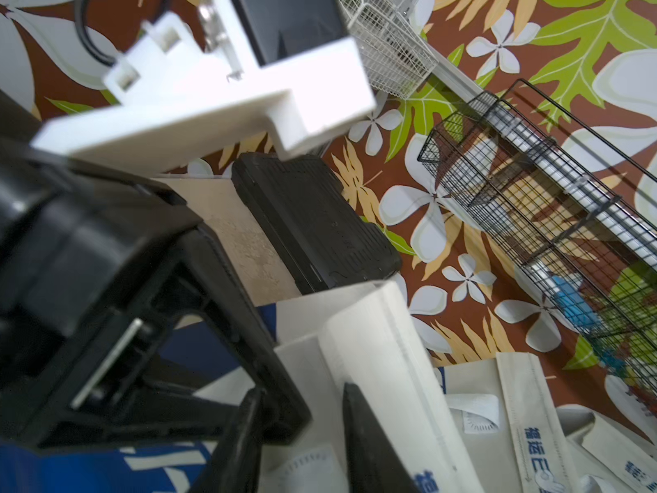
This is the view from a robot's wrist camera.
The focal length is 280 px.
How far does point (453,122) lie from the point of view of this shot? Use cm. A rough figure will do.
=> Around 57 centimetres.
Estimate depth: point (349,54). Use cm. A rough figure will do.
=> Around 8 centimetres.
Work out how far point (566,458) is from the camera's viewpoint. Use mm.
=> Around 218 millimetres.
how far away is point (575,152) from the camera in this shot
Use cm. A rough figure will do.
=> Around 47 centimetres.
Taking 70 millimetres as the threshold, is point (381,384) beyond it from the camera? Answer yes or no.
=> Yes.
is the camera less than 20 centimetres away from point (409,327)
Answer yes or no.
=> Yes.
